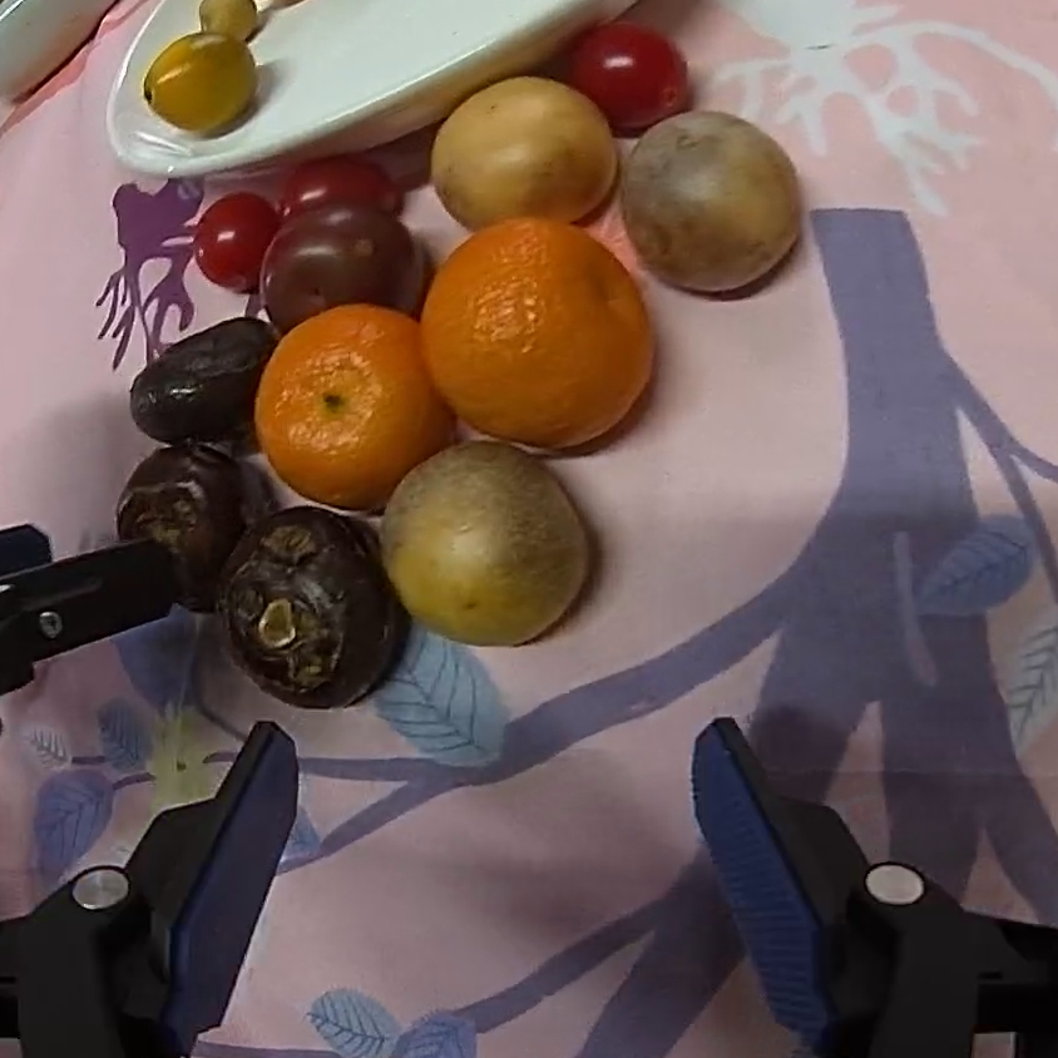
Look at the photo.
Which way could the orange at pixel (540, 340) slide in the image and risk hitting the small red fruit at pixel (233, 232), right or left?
Left.
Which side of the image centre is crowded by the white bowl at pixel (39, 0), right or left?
Left.
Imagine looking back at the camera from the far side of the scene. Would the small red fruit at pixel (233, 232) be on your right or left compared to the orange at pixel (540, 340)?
Right.
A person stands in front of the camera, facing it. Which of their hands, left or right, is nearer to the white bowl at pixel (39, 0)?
Right.
